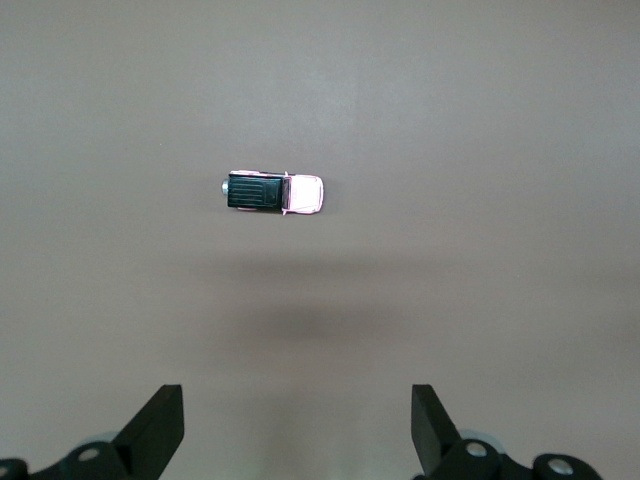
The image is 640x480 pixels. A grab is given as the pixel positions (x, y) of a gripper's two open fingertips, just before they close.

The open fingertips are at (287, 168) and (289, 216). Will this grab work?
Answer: Yes

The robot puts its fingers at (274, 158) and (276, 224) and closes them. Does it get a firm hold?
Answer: Yes

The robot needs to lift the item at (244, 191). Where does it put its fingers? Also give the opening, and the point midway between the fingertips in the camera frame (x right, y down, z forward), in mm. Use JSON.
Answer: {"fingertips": [[277, 218], [278, 167]], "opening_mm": 69, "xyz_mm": [-61, -70, 527]}

